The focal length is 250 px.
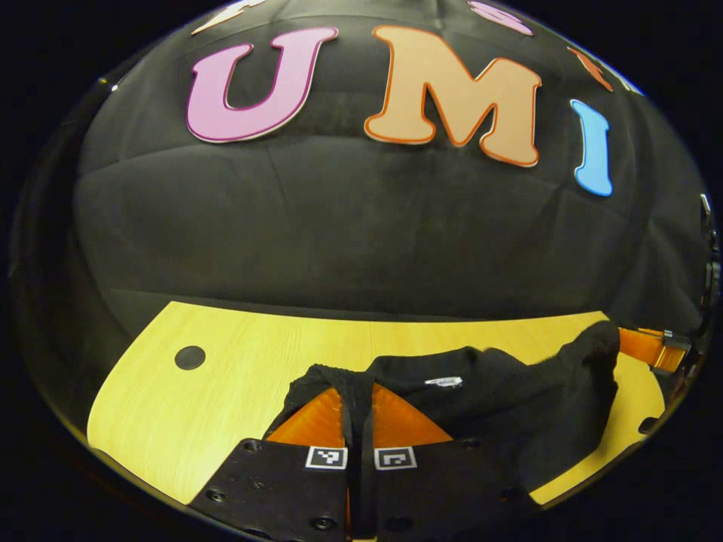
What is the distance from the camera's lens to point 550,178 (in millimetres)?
340

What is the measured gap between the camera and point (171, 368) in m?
0.217

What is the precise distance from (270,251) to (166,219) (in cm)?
24.1

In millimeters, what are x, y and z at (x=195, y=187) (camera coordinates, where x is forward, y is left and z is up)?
(324, 295, 169)

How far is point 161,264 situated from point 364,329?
1.431ft

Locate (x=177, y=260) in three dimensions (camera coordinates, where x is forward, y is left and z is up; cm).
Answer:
(36.8, 36.4, 2.4)

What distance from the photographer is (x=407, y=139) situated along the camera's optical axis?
0.314 metres

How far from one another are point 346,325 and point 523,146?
49.6cm

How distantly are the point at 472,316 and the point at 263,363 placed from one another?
0.421 meters

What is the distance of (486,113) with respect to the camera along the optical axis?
28.0 cm

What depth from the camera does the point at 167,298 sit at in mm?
392

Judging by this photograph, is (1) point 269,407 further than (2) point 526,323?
No

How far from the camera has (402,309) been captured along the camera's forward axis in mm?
444

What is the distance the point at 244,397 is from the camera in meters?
0.210

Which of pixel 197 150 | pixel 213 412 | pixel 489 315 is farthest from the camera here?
pixel 489 315

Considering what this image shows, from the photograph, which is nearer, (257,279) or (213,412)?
(213,412)

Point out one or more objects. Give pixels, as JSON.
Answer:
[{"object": "white neck label", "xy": [443, 382]}, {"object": "light wooden table", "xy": [181, 406]}, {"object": "black garment", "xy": [520, 421]}]

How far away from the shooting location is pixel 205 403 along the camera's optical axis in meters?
0.185
